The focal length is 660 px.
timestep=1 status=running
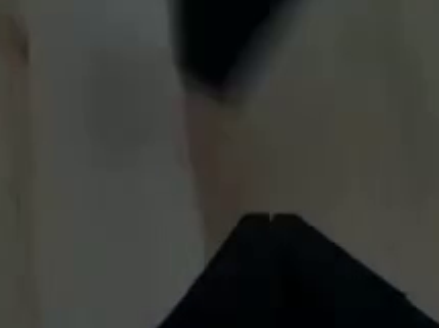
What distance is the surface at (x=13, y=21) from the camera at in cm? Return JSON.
{"answer_cm": 21.5}
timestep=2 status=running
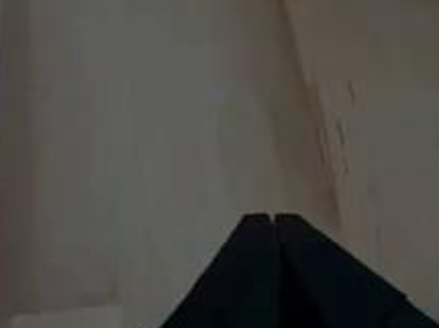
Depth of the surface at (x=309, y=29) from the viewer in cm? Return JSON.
{"answer_cm": 32.3}
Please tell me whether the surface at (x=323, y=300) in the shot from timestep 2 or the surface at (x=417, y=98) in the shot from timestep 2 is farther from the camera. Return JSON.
{"answer": "surface at (x=417, y=98) in the shot from timestep 2"}
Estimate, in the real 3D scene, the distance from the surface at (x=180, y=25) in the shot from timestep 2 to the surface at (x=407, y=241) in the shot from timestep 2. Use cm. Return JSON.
{"answer_cm": 14.4}
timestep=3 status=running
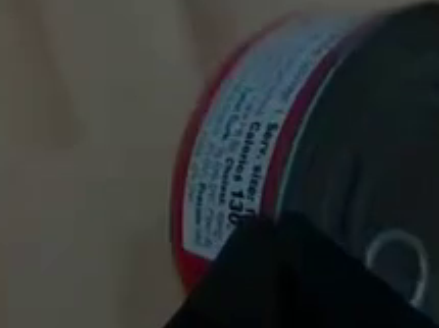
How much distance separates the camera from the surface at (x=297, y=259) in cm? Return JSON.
{"answer_cm": 8.7}
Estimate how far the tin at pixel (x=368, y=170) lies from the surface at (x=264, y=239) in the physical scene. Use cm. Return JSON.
{"answer_cm": 3.8}
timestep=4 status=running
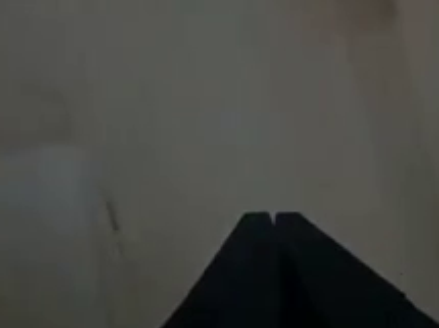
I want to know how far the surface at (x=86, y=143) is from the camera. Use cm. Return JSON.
{"answer_cm": 15.6}
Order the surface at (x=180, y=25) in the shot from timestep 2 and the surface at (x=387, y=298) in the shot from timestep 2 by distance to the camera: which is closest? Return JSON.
{"answer": "surface at (x=387, y=298) in the shot from timestep 2"}
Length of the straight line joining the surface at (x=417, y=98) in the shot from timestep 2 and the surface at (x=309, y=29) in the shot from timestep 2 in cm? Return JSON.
{"answer_cm": 6.2}
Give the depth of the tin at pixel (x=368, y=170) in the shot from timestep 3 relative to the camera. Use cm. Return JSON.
{"answer_cm": 12.3}
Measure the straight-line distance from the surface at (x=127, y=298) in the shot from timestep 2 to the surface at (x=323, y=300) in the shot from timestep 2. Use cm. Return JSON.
{"answer_cm": 19.1}
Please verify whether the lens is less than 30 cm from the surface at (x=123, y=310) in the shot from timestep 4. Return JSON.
{"answer": true}
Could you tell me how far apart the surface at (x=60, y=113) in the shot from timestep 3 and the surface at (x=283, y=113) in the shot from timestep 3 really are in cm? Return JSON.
{"answer_cm": 12.5}
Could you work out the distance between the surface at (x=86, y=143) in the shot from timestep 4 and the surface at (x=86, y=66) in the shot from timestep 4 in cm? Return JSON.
{"answer_cm": 1.9}
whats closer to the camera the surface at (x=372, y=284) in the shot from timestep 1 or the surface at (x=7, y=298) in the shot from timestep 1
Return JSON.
{"answer": "surface at (x=372, y=284) in the shot from timestep 1"}
